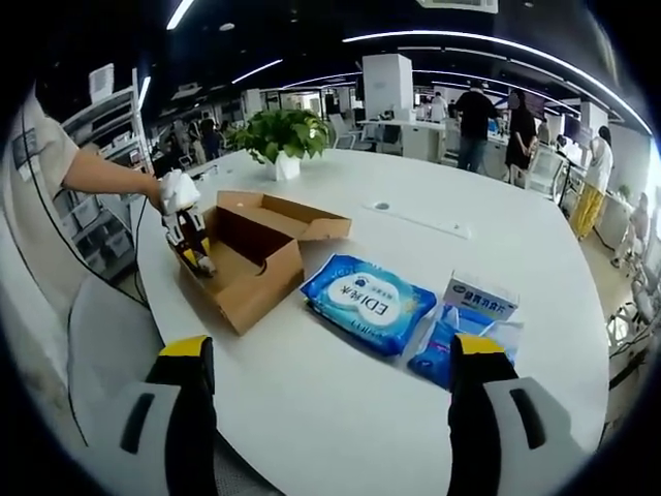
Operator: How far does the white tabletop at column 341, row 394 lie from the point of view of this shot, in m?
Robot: 0.217 metres
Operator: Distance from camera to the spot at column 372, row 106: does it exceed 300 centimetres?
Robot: yes
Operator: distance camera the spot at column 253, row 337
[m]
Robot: 0.291 metres
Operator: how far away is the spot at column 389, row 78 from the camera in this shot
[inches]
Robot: 159.1 inches
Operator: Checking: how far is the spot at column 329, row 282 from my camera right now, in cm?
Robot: 32.9 centimetres
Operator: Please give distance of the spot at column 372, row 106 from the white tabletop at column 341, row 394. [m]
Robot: 5.926 metres
